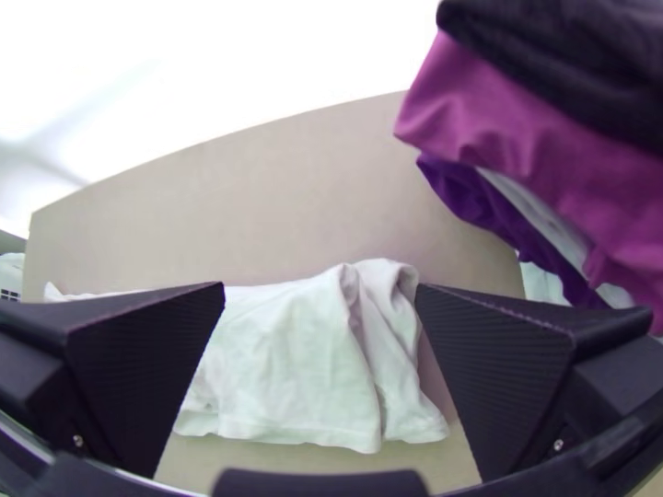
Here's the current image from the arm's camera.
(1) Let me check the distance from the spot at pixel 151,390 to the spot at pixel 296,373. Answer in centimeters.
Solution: 15.9
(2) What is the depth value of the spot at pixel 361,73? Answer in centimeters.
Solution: 34.5
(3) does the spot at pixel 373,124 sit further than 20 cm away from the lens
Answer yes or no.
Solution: yes
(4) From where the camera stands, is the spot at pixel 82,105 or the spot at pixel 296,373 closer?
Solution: spot at pixel 296,373
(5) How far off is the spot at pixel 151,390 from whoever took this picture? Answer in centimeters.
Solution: 6.4
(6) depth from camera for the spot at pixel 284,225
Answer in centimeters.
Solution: 31.8
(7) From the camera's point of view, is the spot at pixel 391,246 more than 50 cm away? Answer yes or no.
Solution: no
